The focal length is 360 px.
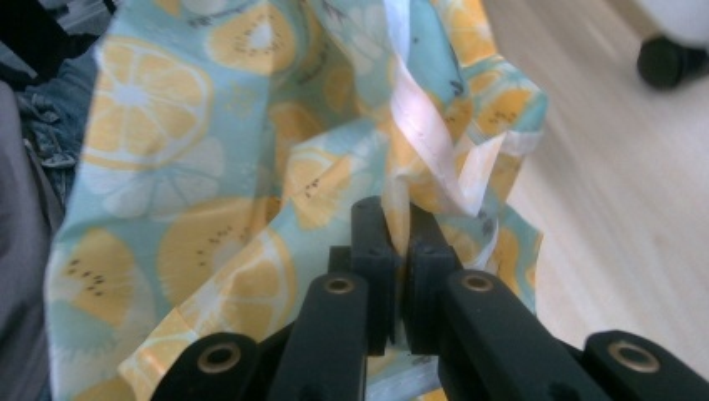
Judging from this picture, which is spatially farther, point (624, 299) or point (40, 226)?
point (40, 226)

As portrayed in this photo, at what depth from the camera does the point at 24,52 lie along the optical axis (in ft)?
1.291

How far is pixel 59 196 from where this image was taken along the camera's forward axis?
267 mm

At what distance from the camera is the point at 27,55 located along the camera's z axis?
396 mm

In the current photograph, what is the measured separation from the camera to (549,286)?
216mm

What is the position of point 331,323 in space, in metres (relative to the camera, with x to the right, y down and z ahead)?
(-0.004, 0.020, 0.060)

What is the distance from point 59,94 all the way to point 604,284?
457mm

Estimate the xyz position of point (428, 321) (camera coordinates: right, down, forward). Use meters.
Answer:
(0.016, 0.025, 0.076)

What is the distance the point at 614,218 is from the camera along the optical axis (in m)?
0.222

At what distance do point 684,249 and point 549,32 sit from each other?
0.556 ft

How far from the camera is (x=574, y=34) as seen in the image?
26.2 cm

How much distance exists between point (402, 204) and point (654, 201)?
8.57 inches

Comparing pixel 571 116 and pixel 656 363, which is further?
pixel 571 116

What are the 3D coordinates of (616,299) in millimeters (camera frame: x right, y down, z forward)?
(152, 58, 209)

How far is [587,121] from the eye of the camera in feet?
0.795

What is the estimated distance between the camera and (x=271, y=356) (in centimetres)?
6.0

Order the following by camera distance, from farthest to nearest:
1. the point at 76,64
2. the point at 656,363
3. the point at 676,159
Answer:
1. the point at 76,64
2. the point at 676,159
3. the point at 656,363

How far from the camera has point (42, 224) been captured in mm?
242

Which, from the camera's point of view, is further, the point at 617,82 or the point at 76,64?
the point at 76,64

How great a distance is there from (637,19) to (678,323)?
20.8 cm

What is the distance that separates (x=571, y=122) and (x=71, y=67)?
17.87 inches

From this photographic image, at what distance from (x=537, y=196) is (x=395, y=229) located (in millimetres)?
181

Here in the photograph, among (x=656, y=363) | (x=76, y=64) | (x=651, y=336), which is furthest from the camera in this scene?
(x=76, y=64)
